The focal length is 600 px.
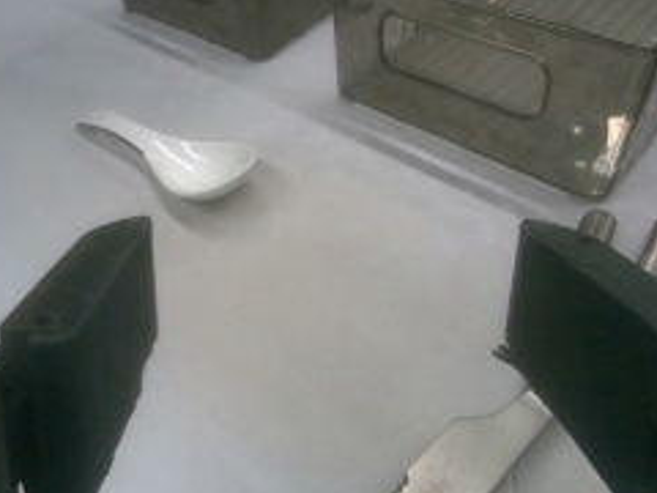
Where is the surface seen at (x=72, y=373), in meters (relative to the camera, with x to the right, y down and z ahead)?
(-0.029, 0.014, 0.066)

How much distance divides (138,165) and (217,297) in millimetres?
103

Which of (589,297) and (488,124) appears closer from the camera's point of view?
(589,297)

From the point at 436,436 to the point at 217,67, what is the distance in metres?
0.267

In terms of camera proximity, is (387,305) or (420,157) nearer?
(387,305)

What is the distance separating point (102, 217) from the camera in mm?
281

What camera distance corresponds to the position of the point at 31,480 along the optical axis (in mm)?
69

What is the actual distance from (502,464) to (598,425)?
110 millimetres

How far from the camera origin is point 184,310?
0.241 m

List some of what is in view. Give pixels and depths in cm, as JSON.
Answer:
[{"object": "white spoon", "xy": [173, 154], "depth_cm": 30.0}, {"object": "serrated knife", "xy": [444, 483], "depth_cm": 17.8}]

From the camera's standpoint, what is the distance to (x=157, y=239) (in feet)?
0.882

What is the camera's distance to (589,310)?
82mm

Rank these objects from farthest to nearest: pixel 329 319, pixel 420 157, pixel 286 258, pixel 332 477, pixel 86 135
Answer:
pixel 86 135
pixel 420 157
pixel 286 258
pixel 329 319
pixel 332 477

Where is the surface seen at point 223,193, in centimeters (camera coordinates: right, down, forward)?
(-4.9, -2.5, 27.2)

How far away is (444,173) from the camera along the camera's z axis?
0.288 m

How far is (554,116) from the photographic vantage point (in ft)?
0.825

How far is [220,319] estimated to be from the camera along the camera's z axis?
0.781 feet

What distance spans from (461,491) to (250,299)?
0.108 m
